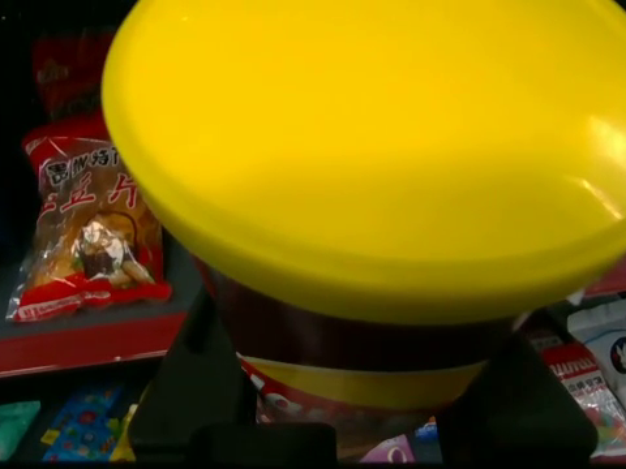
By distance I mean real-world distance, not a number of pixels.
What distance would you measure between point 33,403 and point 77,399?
106 millimetres

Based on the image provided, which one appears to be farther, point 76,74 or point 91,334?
point 76,74

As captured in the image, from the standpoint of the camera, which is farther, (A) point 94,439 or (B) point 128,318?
(A) point 94,439

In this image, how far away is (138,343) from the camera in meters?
0.416

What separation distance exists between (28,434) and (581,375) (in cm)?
101.5

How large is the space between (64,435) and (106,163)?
60.8cm

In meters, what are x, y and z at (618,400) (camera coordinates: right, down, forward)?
(0.480, 0.261, 0.662)

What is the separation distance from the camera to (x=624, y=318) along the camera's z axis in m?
0.737

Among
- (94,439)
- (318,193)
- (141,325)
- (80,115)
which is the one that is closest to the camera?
(318,193)

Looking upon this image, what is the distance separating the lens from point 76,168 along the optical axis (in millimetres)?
501

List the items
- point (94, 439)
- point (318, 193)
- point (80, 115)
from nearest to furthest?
point (318, 193)
point (80, 115)
point (94, 439)

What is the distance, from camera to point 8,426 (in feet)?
2.699

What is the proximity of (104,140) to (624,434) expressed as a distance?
0.829 metres

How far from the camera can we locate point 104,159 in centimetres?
49.6

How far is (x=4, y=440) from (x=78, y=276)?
2.038 ft

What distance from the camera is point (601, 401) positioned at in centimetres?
64.9

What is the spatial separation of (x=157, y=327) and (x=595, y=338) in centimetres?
70.8

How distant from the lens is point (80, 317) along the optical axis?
1.438 feet

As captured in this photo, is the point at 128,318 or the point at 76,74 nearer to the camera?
the point at 128,318

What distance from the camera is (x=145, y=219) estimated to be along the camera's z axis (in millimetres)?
460

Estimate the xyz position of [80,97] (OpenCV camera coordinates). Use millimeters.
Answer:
(-320, -189, 576)

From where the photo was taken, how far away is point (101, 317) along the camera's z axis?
1.416 ft

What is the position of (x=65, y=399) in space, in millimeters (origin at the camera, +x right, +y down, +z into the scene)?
(-511, 342, 854)
